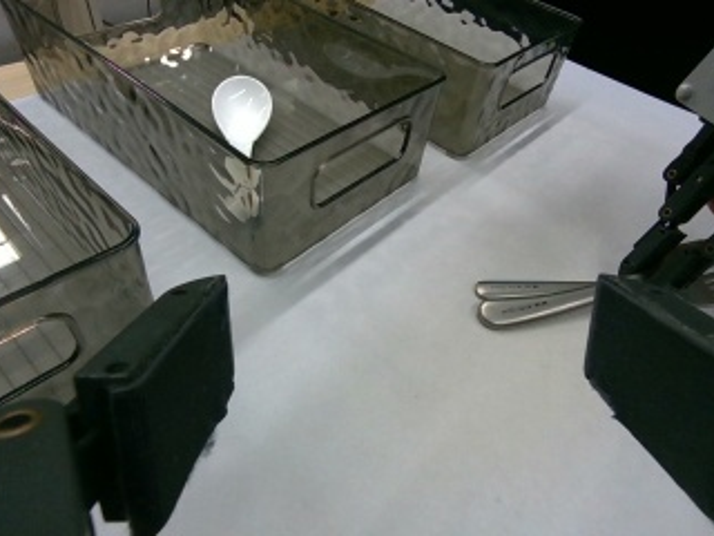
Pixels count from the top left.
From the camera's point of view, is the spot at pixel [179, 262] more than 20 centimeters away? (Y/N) Y.
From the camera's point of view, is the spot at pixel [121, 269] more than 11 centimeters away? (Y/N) Y.
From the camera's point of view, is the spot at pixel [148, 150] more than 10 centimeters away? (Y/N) Y.
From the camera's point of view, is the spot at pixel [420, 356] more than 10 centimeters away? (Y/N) Y.
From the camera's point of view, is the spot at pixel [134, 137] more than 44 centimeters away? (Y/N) N.
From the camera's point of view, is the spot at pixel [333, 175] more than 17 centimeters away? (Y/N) Y.
